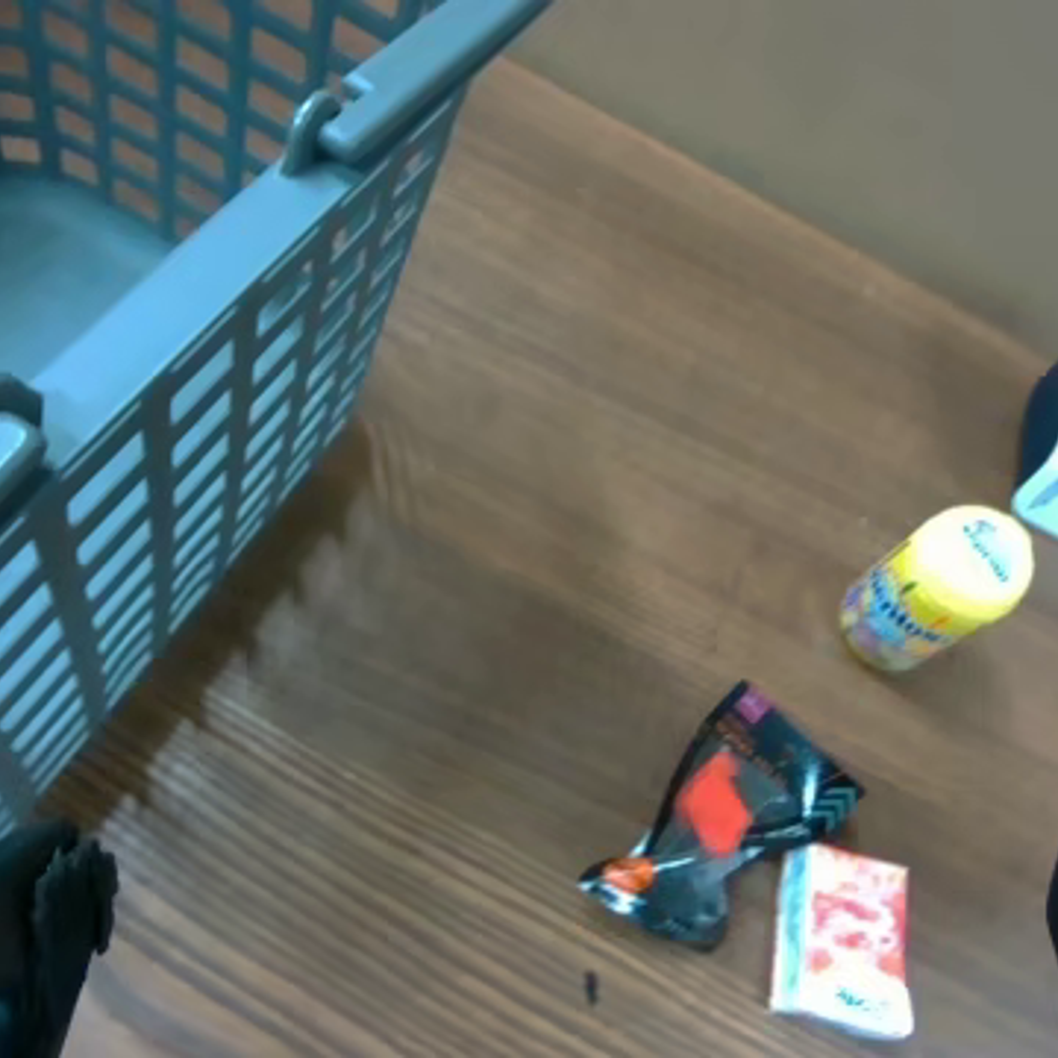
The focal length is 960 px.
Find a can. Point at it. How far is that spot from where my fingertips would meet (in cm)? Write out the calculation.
Where the fingertips would meet: pixel (567, 868), depth ≈ 9.5 cm
Can: pixel (944, 586), depth ≈ 45.6 cm
Forward = object depth − fingertip depth = 45.6 − 9.5 = 36.1 cm
Right of the fingertips ≈ 17.7 cm
Down from the fingertips ≈ -0.7 cm
Total distance = √(forward² + right² + down²) = √(36.1² + 17.7² + (-0.7)²) = 40.2 cm
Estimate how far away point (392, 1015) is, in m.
0.38
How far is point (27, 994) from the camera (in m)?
0.08
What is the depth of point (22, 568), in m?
0.21
